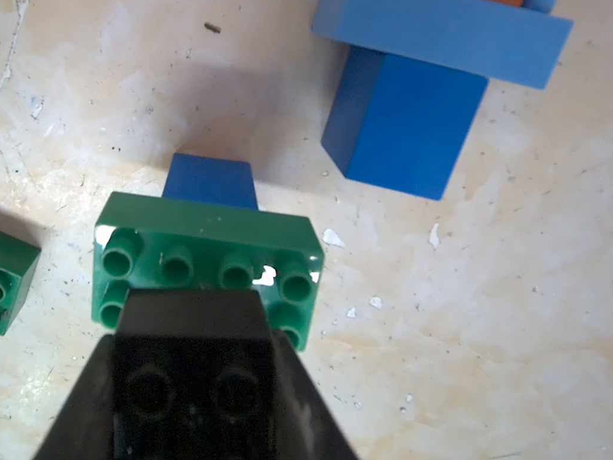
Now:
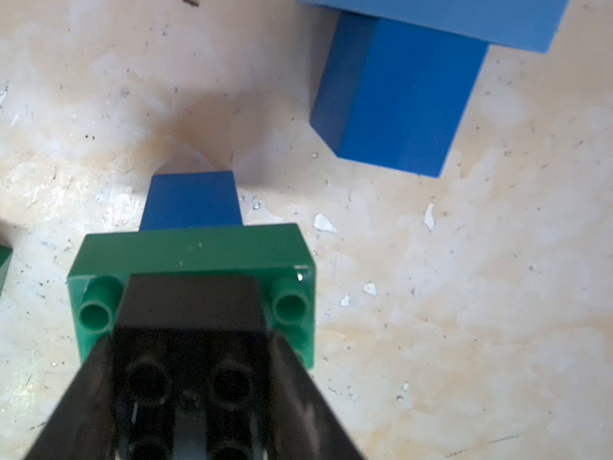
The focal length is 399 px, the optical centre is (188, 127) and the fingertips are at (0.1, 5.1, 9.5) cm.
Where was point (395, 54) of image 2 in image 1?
[401, 86]
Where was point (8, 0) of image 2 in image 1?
[47, 23]
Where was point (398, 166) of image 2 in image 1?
[402, 189]
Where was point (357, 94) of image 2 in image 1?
[364, 121]
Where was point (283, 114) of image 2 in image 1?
[296, 134]
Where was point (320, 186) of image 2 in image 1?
[330, 202]
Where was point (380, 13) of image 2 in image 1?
[387, 49]
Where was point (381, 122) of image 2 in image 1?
[387, 148]
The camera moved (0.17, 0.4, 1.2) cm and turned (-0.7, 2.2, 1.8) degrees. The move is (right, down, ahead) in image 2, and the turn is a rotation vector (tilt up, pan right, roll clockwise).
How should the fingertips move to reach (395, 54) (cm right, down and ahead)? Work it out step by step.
Match in image 1: (401, 86)
Lens distortion: small, but non-square pixels can throw off triangulation
Depth by eye ≈ 11.1 cm
Right of the camera = (x − centre x) × depth ÷ focal length = (395 − 188) × 11.1 ÷ 399 = 5.8 cm
Down from the camera = (y − centre y) × depth ÷ focal length = (54 − 127) × 11.1 ÷ 399 = -2.0 cm
From the fingertips = (right, down, depth) − fingertips = (5.8, -2.0, 11.1) − (0.1, 5.1, 9.5) = (5.7, -7.1, 1.6) cm
Between the fingers? no
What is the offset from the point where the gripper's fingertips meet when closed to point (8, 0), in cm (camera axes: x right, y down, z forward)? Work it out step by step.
Match in image 1: (47, 23)
Lens distortion: small
Without the rotation = (47, 23) rotated by (0.7, -2.2, -1.8) degrees = (26, 21)
Disparity in y = 21 − 0 = 21 px
Pixels from centre = 21 − 127 = -106 px
Depth = (focal length × move down − pixels from centre × move ahead) ÷ disparity = (399 × 0.4 − (-106) × 1.2) ÷ 21 = (159.6 − (-127.2)) ÷ 21 = 286.8 ÷ 21 = 13.7 cm
Right of the camera ≈ -6.2 cm
Down from the camera ≈ -4.0 cm
From the fingertips = (right, down, depth) − fingertips = (-6.2, -4.0, 13.7) − (0.1, 5.1, 9.5) = (-6.3, -9.1, 4.2) cm
Between the fingers? no
